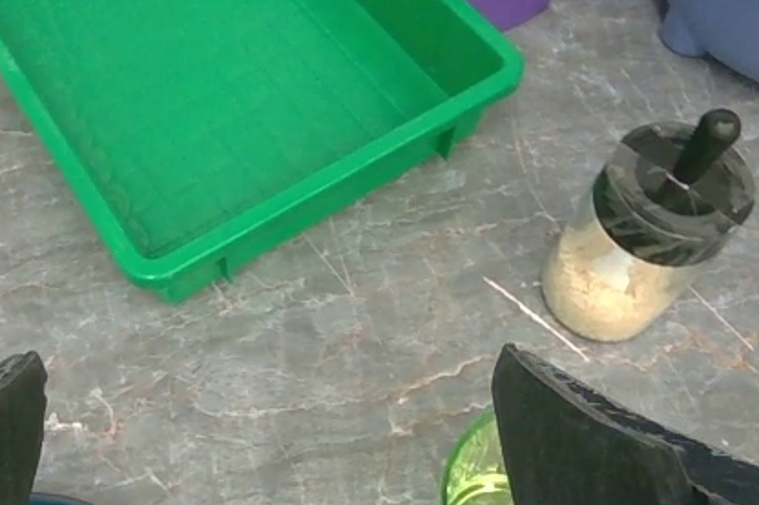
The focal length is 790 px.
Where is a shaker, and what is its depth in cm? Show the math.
Position in the image: (663, 208)
Endpoints: (597, 175), (703, 265)
Size in pixels = sqrt((703 - 597)**2 + (265 - 175)**2) = 139 px
Physical size ~ 5.9 cm
Distance from the camera = focal length * physical size / size in pixels = 790 * 5.9 / 139 = 33.5 cm
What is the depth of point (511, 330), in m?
0.422
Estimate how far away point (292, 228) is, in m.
0.435
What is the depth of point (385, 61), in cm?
50.5
